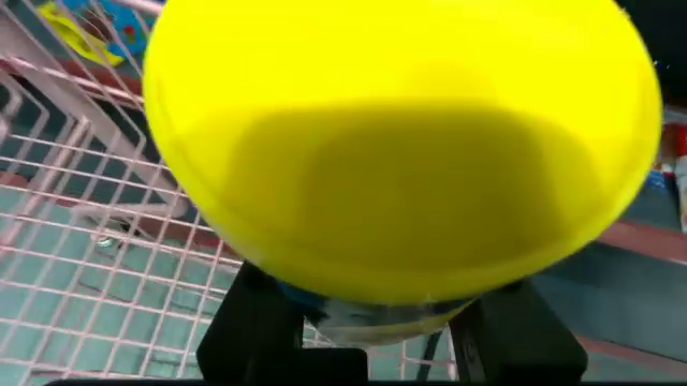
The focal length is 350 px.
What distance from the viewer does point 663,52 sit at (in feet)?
1.807

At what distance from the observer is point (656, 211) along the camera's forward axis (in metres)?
0.464

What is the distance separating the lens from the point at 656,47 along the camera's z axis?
1.789 ft
